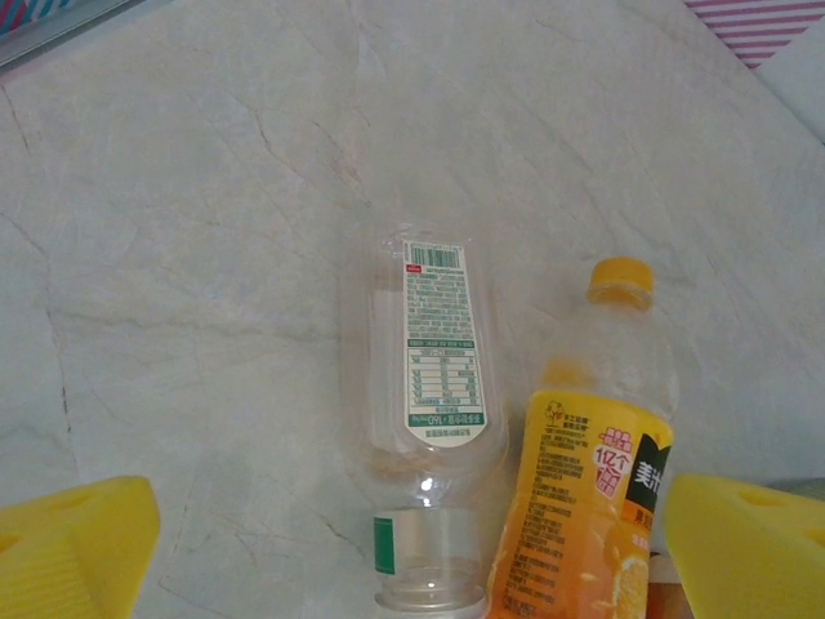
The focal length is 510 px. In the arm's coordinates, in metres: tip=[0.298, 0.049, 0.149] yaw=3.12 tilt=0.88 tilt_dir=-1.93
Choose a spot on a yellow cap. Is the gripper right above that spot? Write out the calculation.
Yellow cap: at (621, 277)
Going straight down, the gripper lands at: (289, 502)
Gap right in the image ~ 0.146 m
Gap up in the image ~ 0.102 m
Image right, in the arm's axes = (cos(yaw), sin(yaw)) = (cos(3.12), sin(3.12)) = (-1.000, 0.022)
Image up, in the arm's axes = (-sin(yaw), cos(yaw)) = (-0.022, -1.000)
Move = gap right * image right + gap up * image up = 0.146 * (-1.000, 0.022) + 0.102 * (-0.022, -1.000) = (-0.148, -0.099) m
New position = tip + move = (0.298, 0.049) + (-0.148, -0.099) = (0.150, -0.050) m
Length of the move = sqrt((-0.148)**2 + (-0.099)**2) = 0.178 m
Lined up (within 0.02 m)? 0.178 >= 0.02, so no
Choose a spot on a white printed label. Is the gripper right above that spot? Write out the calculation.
White printed label: at (440, 439)
Going straight down, the gripper lands at: (289, 502)
Gap right in the image ~ 0.041 m
Gap up in the image ~ 0.021 m
Image right, in the arm's axes = (cos(yaw), sin(yaw)) = (cos(3.12), sin(3.12)) = (-1.000, 0.022)
Image up, in the arm's axes = (-sin(yaw), cos(yaw)) = (-0.022, -1.000)
Move = gap right * image right + gap up * image up = 0.041 * (-1.000, 0.022) + 0.021 * (-0.022, -1.000) = (-0.041, -0.020) m
New position = tip + move = (0.298, 0.049) + (-0.041, -0.020) = (0.257, 0.029) m
Length of the move = sqrt((-0.041)**2 + (-0.020)**2) = 0.046 m
Lined up (within 0.02 m)? 0.046 >= 0.02, so no
